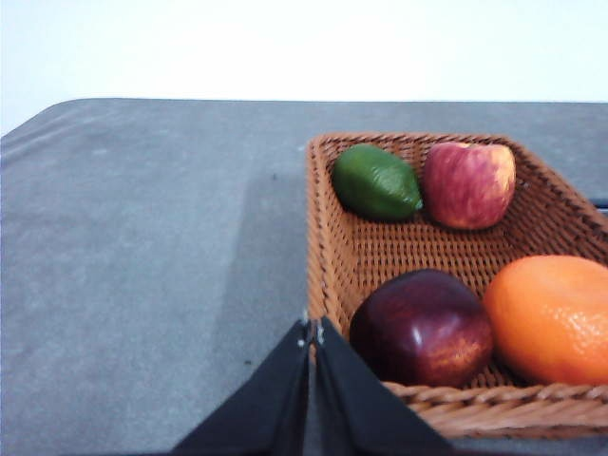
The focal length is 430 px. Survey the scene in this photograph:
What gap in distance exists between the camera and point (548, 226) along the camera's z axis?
31.9cm

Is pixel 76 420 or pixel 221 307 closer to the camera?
pixel 76 420

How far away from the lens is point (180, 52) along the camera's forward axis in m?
0.655

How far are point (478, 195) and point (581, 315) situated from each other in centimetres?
14.2

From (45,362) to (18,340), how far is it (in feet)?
0.098

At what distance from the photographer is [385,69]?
0.677m

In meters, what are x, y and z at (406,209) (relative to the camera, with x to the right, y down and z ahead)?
(0.072, -0.014, 0.347)

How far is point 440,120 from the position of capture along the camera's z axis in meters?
0.637

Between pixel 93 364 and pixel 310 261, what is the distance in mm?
143

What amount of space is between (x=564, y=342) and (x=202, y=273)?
0.239m

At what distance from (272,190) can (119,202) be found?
0.146 m

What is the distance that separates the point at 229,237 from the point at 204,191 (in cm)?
9.0

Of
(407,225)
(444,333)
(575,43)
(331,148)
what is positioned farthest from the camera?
(575,43)

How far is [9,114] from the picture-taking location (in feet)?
2.292

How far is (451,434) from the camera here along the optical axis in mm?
161

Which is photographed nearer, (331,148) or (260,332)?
(260,332)

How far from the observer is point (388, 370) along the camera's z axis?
198 millimetres

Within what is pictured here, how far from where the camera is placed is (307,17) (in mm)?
633

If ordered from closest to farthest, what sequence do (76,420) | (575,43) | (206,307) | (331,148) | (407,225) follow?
(76,420) → (206,307) → (407,225) → (331,148) → (575,43)

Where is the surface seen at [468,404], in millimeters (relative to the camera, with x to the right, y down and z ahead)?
(57, 66, 163)

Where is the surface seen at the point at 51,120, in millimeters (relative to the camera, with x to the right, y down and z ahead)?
(-368, -149, 603)

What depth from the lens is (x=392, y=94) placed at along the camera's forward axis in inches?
27.54

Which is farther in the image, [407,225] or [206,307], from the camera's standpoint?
[407,225]
